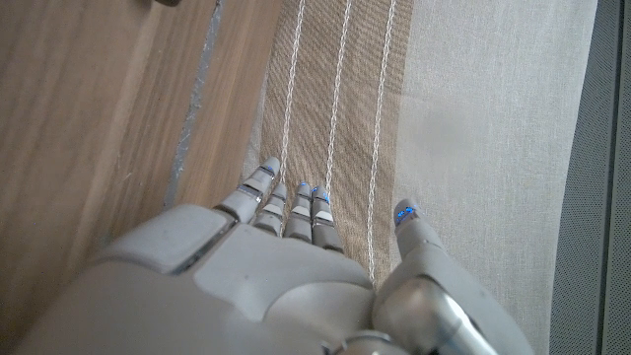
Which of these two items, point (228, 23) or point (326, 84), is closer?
point (228, 23)

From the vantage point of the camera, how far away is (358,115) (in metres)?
0.516

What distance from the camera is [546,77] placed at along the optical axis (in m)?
0.572

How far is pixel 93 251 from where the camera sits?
0.137 m

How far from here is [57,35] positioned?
9.4cm

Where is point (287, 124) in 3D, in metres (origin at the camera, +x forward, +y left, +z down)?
(0.497, 0.072, -0.126)

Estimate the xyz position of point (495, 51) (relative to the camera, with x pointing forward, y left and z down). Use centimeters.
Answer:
(55.9, -44.6, -31.3)

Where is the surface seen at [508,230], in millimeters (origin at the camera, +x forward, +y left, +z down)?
(555, -476, 104)

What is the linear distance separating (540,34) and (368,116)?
1.665 ft

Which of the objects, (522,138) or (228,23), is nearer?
(228,23)

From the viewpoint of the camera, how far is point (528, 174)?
56.3 cm

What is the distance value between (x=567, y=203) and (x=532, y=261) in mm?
168

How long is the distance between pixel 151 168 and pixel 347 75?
454 mm

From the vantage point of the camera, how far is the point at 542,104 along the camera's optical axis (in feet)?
1.869

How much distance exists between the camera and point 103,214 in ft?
0.452

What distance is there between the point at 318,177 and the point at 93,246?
394mm

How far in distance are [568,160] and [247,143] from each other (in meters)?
0.804

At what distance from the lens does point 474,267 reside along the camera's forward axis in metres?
0.544

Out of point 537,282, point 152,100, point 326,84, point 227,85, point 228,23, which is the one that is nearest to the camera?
point 152,100

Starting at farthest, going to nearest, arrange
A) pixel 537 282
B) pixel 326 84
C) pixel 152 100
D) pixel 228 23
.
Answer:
pixel 537 282
pixel 326 84
pixel 228 23
pixel 152 100

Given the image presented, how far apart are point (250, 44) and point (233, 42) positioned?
0.083m

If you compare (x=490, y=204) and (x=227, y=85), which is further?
(x=490, y=204)

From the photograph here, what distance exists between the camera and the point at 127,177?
0.500ft
